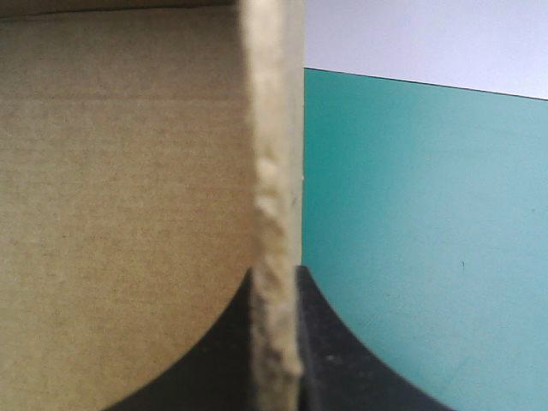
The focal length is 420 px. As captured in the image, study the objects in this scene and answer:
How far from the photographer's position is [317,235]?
482mm

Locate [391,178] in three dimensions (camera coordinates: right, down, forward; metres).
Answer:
(0.135, -0.008, 0.483)

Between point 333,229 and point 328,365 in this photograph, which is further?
point 333,229

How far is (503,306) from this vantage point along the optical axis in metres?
0.39

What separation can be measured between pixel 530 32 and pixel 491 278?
0.995ft

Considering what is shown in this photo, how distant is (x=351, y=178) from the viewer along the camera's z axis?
0.50 m

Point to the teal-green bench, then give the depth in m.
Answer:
[428,241], 0.437 m

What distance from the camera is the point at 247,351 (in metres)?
0.08

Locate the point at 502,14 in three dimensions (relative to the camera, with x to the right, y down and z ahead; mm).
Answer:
(282, -210, 525)

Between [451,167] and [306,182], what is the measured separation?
0.16 m

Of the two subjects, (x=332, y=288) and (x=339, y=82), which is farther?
(x=339, y=82)

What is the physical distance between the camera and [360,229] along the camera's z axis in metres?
0.47

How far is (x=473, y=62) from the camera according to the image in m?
0.51

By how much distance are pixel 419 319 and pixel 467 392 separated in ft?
0.23

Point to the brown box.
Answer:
(129, 163)

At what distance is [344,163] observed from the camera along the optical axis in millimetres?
514

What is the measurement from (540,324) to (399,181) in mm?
189

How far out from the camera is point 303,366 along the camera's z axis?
0.245ft

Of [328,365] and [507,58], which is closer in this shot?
[328,365]
